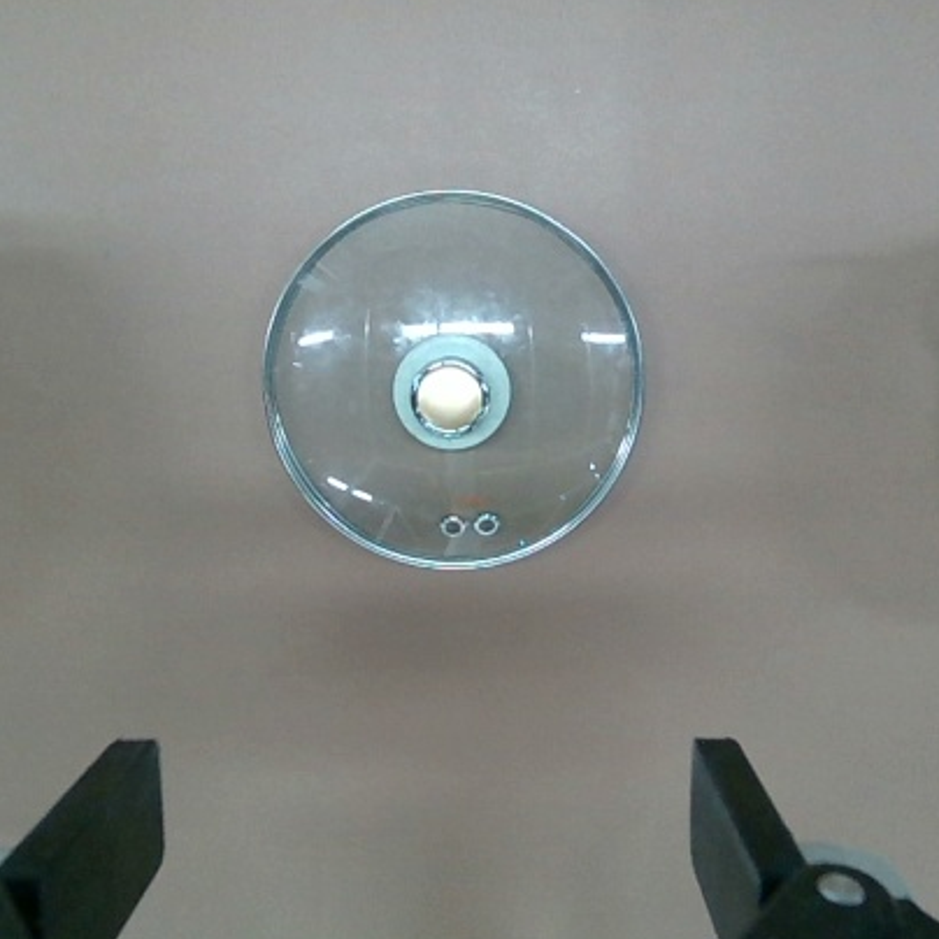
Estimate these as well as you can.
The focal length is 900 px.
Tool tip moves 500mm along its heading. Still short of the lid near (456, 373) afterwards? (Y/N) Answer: N
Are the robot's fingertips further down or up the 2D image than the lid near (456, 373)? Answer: down
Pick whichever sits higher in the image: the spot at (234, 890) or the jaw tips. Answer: the jaw tips
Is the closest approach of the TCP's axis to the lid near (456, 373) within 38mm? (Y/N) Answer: N
